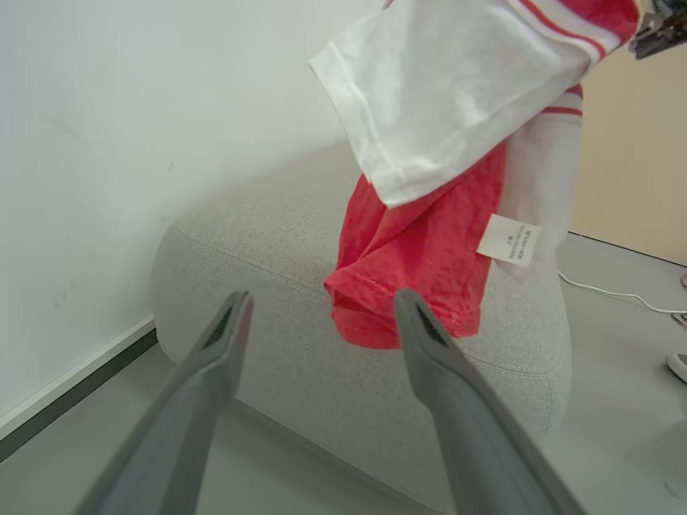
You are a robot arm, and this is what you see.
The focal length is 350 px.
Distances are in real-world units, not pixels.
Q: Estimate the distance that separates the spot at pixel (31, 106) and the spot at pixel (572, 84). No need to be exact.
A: 511 millimetres.
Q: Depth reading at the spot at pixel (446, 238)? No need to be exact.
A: 228 millimetres.
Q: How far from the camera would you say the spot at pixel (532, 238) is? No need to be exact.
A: 224 millimetres.
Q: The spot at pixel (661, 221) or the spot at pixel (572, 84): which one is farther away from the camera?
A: The spot at pixel (661, 221).
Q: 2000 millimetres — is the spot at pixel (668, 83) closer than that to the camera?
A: Yes.
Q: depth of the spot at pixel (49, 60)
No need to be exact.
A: 368 millimetres.
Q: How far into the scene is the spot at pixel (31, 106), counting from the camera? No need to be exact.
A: 364 millimetres.
